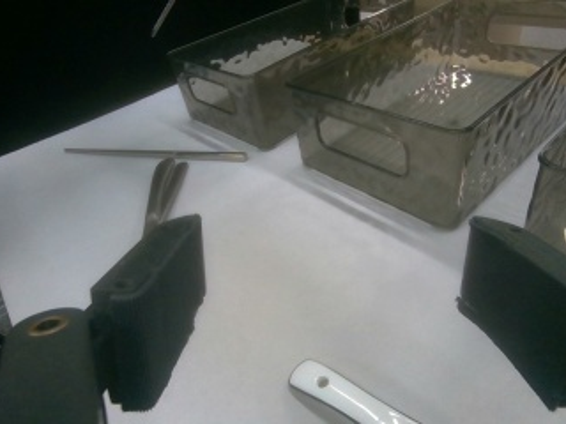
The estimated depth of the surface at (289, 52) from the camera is 535 millimeters.
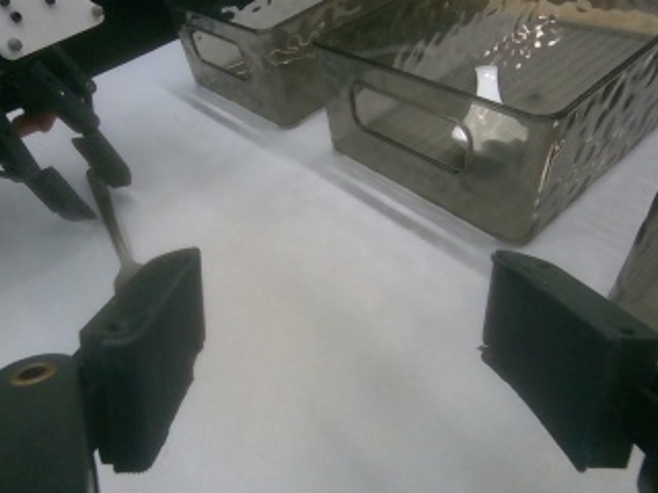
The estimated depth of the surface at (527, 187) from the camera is 208 millimeters.
